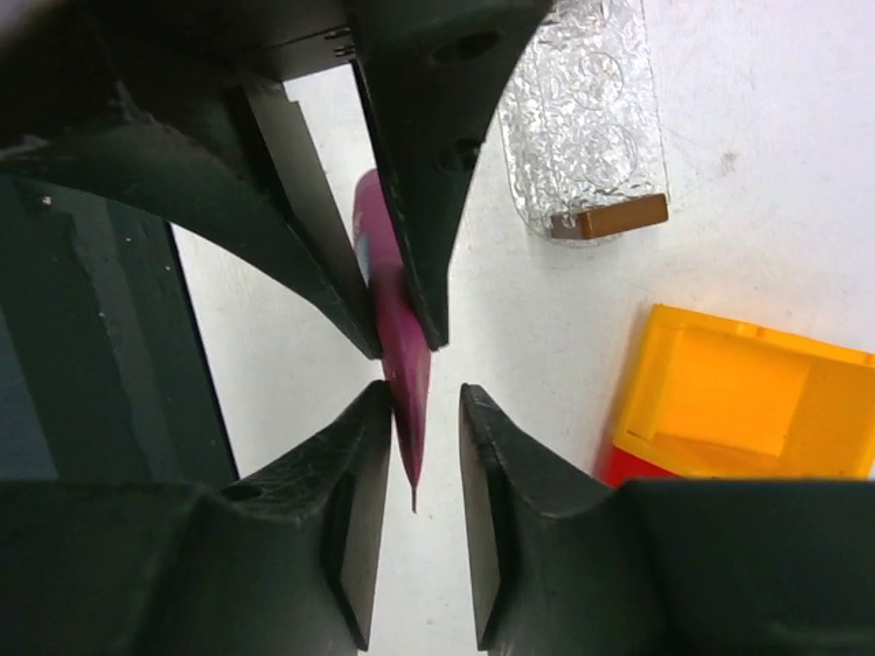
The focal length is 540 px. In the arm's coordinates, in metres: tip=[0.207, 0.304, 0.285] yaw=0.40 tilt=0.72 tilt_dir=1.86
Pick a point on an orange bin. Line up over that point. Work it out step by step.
Orange bin: pixel (733, 399)
Going straight down, the gripper lands at: (424, 393)
Error right in the image ≈ 0.293 m
Error up in the image ≈ -0.091 m
Image right, in the arm's axes = (cos(yaw), sin(yaw)) = (cos(0.40), sin(0.40)) = (0.921, 0.389)
Image up, in the arm's axes = (-sin(yaw), cos(yaw)) = (-0.389, 0.921)
Move = error right × image right + error up × image up = 0.293 × (0.921, 0.389) + (-0.091) × (-0.389, 0.921) = (0.305, 0.030) m
Target = tip + move = (0.207, 0.304) + (0.305, 0.030) = (0.512, 0.334) m
Distance to move = √(0.305² + 0.030²) = 0.306 m
Lined up to begin with (within 0.02 m)? 0.306 ≥ 0.02, so no
